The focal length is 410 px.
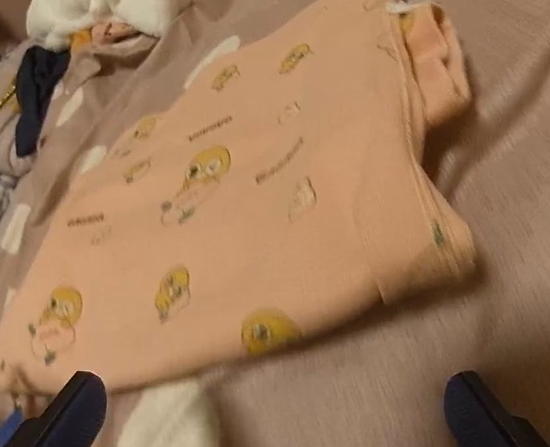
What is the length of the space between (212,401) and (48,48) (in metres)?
0.665

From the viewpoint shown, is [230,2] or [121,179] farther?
[230,2]

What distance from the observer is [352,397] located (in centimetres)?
9.6

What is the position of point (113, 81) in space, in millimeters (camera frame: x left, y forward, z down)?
(206, 470, -186)

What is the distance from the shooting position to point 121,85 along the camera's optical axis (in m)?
0.466

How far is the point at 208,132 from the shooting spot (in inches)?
8.20

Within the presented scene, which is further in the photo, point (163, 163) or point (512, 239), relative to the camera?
point (163, 163)

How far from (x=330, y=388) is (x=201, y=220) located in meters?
0.089

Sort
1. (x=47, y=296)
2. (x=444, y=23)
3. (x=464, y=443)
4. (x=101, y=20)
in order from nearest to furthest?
1. (x=464, y=443)
2. (x=444, y=23)
3. (x=47, y=296)
4. (x=101, y=20)

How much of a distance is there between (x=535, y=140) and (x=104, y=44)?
50.7cm

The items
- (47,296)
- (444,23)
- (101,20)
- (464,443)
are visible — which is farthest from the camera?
(101,20)

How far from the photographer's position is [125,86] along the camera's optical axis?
422 millimetres

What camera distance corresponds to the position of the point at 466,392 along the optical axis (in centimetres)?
7.2

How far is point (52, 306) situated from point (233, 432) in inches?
5.53

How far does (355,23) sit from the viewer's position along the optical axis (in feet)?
0.554

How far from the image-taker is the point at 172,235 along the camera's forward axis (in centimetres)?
17.1

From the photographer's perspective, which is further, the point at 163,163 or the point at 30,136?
the point at 30,136

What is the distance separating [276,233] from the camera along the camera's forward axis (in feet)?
0.429

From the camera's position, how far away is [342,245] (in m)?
0.110

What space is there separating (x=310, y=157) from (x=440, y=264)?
0.063m

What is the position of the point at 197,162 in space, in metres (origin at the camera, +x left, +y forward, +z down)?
(0.038, 0.195, -0.030)

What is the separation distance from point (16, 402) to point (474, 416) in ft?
0.998

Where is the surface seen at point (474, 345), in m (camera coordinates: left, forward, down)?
(-0.049, 0.086, 0.029)
